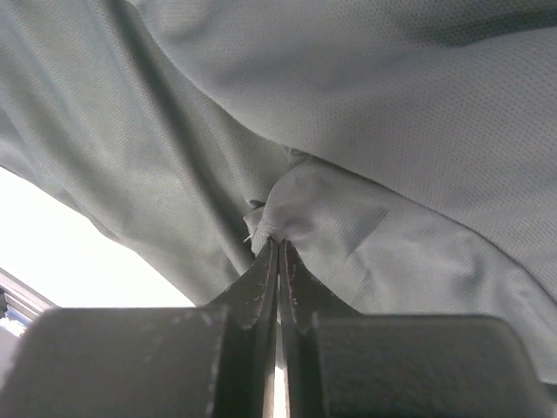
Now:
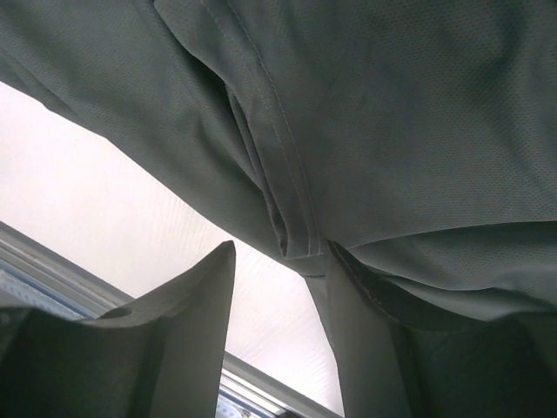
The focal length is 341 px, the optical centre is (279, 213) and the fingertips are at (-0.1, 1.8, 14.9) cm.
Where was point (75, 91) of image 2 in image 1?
[127, 231]
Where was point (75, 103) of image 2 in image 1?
[126, 239]
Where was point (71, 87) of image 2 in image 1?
[124, 227]
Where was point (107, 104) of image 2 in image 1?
[152, 241]
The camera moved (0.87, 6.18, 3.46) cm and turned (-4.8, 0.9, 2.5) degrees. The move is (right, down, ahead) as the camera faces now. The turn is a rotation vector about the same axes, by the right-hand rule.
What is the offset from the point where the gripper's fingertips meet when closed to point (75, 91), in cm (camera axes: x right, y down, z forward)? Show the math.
Same point in image 1: (127, 231)
Lens distortion: small
Corrected for the turn = (127, 231) rotated by (4.8, -0.9, -2.5) degrees = (121, 209)
Shift in y = 209 - 91 = 118 px
Pixels from centre = 209 - 213 = -4 px
Depth = (focal length * move down - pixels from centre * move ahead) / shift = (341 * 6.18 - (-4) * 3.46) / 118 = (2107.38 - (-13.84)) / 118 = 2121.22 / 118 = 18.0 cm
Right of the camera: about -10.9 cm
Down from the camera: about -6.6 cm
From the fingertips = (right, down, depth) - fingertips = (-10.9, -6.6, 18.0) - (-0.1, 1.8, 14.9) = (-10.8, -8.4, 3.1) cm
Between the fingers? no
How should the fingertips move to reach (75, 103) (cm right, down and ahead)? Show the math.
Same point in image 1: (126, 239)
Lens distortion: small
Corrected for the turn = (126, 239) rotated by (4.8, -0.9, -2.5) degrees = (121, 217)
Shift in y = 217 - 103 = 114 px
Pixels from centre = 217 - 213 = 4 px
Depth = (focal length * move down - pixels from centre * move ahead) / shift = (341 * 6.18 - 4 * 3.46) / 114 = (2107.38 - 13.84) / 114 = 2093.54 / 114 = 18.4 cm
Right of the camera: about -11.2 cm
Down from the camera: about -6.0 cm
From the fingertips = (right, down, depth) - fingertips = (-11.2, -6.0, 18.4) - (-0.1, 1.8, 14.9) = (-11.1, -7.8, 3.5) cm
Between the fingers? no
